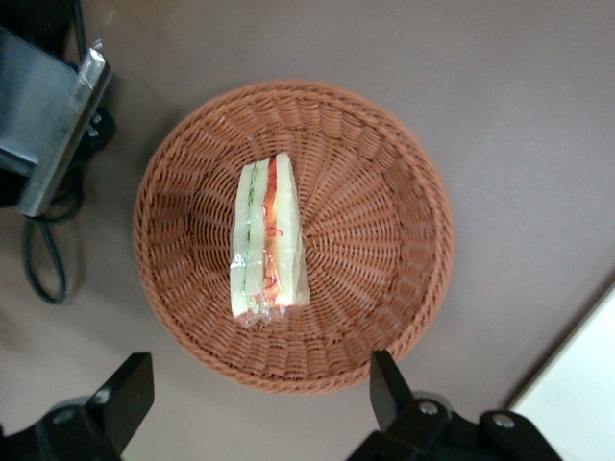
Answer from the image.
Which one is farther, camera-wise: the basket located at (384, 241) or the sandwich located at (267, 241)?
Answer:
the basket
Which one is farther, camera-wise: the surface at (410, 419) or the surface at (146, 346)?
Answer:
the surface at (146, 346)
Which one is farther, camera-wise: the surface at (233, 442) or the surface at (529, 260)?
Answer:
the surface at (233, 442)
Which one is farther, camera-wise: the surface at (348, 331) or the surface at (264, 96)?
Answer:
the surface at (348, 331)
How far away does the tray located at (577, 403) sit from the point where this was shot? I need it in millimetres. Roughly is fine.
Answer:
395 mm
If you measured straight from the surface at (363, 85) to the surface at (233, 442) with a ruler, what would you get? I need it in millimetres. Roughly is fine.
Answer:
433 mm
Under 200 mm from the camera, the surface at (363, 85)?
Answer:
no
Distance of the sandwich located at (267, 241) relative to the basket located at (384, 241)? I need it in millimetres. Roughly is fine.
Answer:
132 mm
